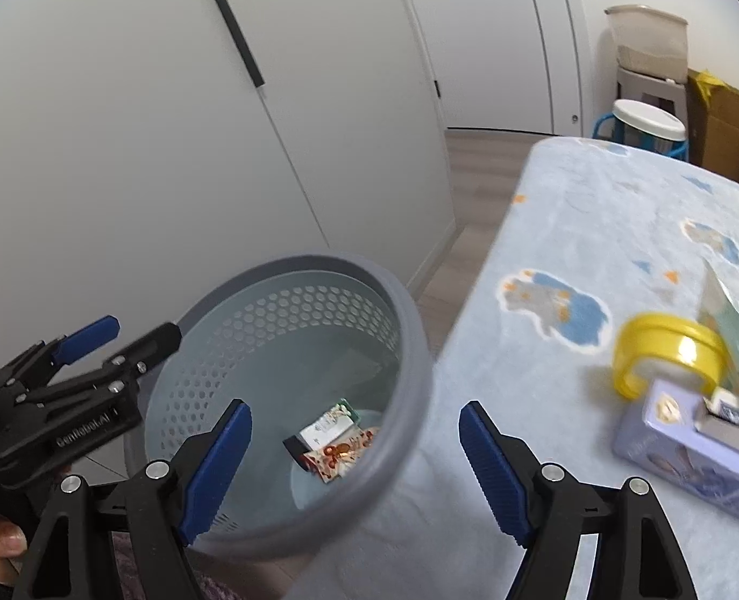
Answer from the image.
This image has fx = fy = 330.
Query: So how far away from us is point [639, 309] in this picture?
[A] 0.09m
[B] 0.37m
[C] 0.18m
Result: [C]
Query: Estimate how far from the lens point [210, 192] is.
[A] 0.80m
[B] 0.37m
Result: [B]
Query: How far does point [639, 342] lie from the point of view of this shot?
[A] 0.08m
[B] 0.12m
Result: [B]
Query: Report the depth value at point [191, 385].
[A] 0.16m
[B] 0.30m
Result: [B]
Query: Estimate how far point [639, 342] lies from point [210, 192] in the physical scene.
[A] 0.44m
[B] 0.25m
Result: [A]
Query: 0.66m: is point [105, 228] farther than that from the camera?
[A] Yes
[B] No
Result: [B]
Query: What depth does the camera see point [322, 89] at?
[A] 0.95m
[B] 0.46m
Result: [B]
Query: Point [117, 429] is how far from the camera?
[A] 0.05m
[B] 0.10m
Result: [B]
